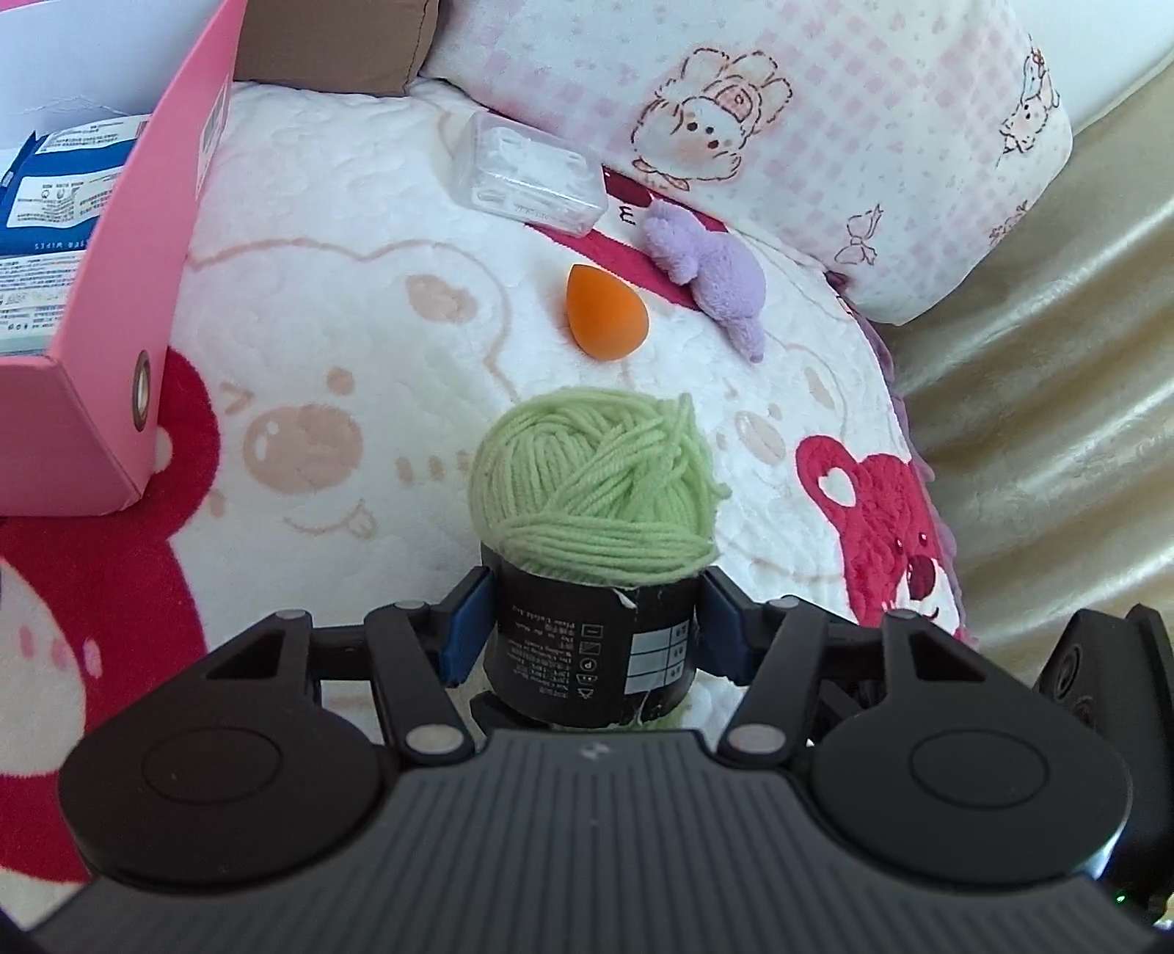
Q1. If this scene were split into depth-ordered layers for compositing, would the layer for the green yarn ball sit below the layer for the orange sponge?
A1. no

Q2. Would a stick that only spans the distance from the camera to the green yarn ball be long enough to touch the orange sponge from the camera?
A2. no

Q3. To hold on to the part of the checked pillow at (844, 111) with a single half-width crop, which side should I cut away, right or left?
A3. left

Q4. If you crop this photo from the bottom edge upward, is the orange sponge the last of the two to be cut away, compared with the green yarn ball?
A4. yes

